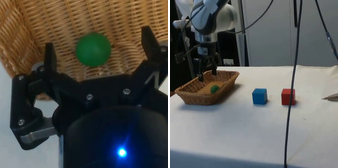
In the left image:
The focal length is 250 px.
[INFO] estimated width of the ball at <93, 49> (millimetres): 44
[INFO] viewer distance to the basket at <13, 21> (millimetres): 302
